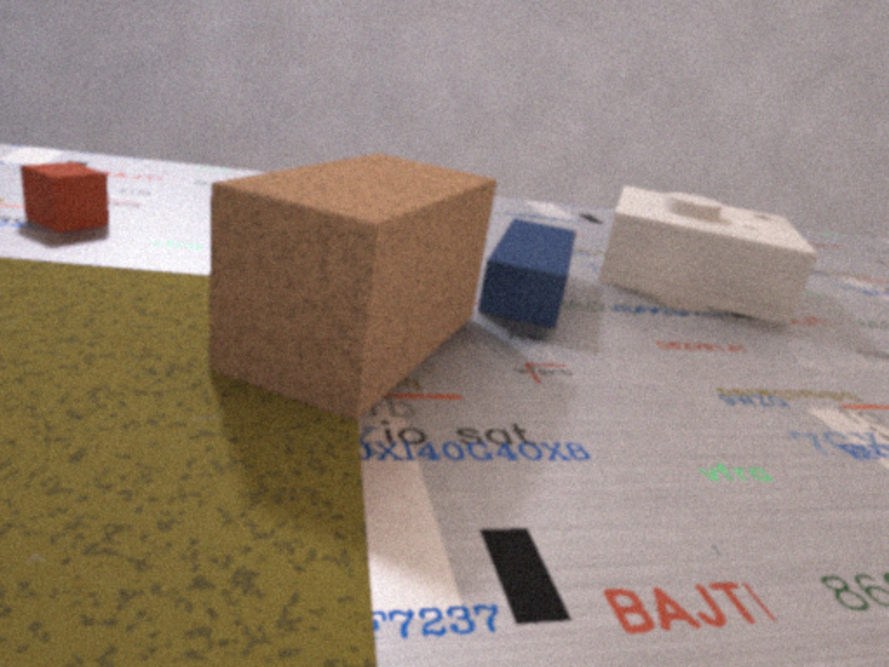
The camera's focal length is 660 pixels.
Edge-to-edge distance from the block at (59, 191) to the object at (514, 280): 20.3 cm
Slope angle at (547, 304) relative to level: 90 deg
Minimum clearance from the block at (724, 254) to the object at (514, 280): 1.9 cm
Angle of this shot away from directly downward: 67 deg
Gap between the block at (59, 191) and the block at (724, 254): 27.6 cm
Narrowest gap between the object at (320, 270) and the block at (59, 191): 14.5 cm
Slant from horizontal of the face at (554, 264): 1 deg
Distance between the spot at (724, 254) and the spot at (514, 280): 14.1 cm
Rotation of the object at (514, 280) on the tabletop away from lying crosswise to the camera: 77 deg
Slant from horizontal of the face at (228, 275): 90 deg
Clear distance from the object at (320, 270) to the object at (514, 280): 1.0 cm
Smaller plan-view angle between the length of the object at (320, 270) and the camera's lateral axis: 68 deg
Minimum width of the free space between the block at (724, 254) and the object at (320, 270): 12.1 cm
